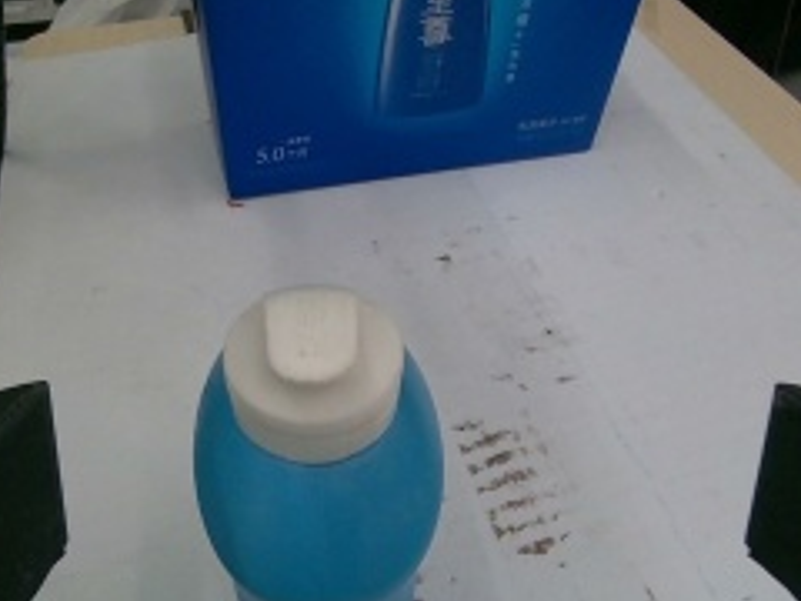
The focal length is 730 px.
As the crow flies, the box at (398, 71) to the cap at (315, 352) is 13 inches.
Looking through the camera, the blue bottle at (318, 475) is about 5 inches away.
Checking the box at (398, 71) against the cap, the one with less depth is the cap.
